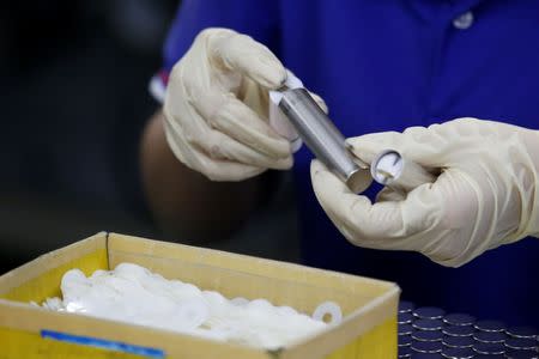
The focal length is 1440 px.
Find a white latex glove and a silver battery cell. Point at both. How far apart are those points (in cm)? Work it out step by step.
White latex glove: pixel (225, 108), depth ≈ 86.1 cm
Silver battery cell: pixel (322, 138), depth ≈ 77.1 cm
Gap in the image plane ≈ 5.8 cm
Depth gap = 86.1 - 77.1 = 9.0 cm
Straight-line distance = √(gap in the image plane² + depth gap²) = √(5.8² + 9.0²) = 10.7 cm
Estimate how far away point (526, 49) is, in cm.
87.6
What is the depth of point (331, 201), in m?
0.756
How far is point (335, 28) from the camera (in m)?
0.942
